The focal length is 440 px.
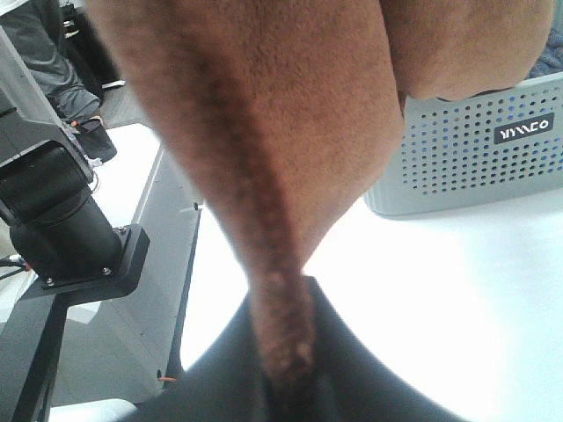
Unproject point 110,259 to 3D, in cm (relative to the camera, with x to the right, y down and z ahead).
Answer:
(-19.8, 7.4, 51.2)

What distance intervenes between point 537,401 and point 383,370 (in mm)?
351

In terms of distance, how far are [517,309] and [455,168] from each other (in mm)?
151

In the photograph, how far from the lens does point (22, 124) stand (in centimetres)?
44.2

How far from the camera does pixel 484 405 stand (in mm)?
354

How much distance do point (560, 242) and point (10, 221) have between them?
1.832 feet

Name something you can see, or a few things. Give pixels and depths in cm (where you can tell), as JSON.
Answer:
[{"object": "basket", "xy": [475, 158], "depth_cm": 46.3}, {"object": "towel", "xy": [264, 132]}]

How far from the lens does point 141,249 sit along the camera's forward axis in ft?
1.752

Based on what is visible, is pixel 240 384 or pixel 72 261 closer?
pixel 240 384

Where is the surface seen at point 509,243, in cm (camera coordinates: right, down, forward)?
(23.8, 5.0, 46.4)

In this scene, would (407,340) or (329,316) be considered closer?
(329,316)

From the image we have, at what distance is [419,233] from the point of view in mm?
506

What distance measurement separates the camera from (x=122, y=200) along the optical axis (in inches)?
52.17

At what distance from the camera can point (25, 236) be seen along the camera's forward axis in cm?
47.2

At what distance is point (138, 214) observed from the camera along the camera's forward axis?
1264mm

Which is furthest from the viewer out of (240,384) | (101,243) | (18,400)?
(101,243)

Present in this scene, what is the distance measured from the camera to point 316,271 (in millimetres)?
504

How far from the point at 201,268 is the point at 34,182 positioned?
0.684 feet
